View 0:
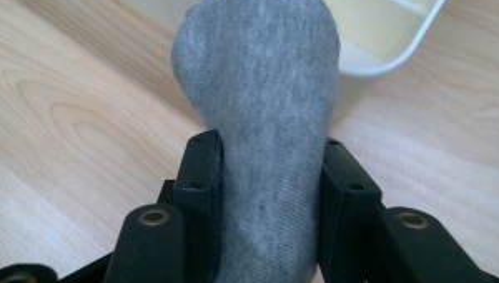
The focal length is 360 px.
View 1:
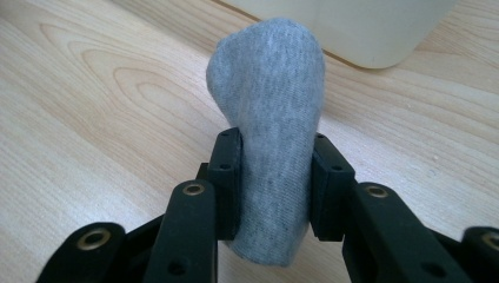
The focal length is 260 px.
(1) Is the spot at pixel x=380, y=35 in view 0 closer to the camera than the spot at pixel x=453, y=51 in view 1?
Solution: no
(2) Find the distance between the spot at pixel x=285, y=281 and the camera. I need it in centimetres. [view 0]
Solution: 7.8 centimeters
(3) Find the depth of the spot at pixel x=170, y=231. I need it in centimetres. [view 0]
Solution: 6.3 centimeters
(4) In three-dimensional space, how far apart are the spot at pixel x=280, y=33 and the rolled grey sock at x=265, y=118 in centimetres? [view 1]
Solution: 2.7 centimeters
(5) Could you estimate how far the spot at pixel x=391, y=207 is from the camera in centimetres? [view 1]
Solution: 6.2 centimeters
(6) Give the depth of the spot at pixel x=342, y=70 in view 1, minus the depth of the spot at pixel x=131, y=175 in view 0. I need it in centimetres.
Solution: -4.8 centimeters
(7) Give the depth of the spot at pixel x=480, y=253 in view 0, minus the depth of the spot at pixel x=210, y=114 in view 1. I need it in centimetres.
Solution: 4.2 centimeters
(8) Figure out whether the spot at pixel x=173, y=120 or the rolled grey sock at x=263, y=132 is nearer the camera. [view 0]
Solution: the rolled grey sock at x=263, y=132
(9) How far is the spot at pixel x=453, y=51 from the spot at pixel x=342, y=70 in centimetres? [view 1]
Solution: 7.5 centimeters
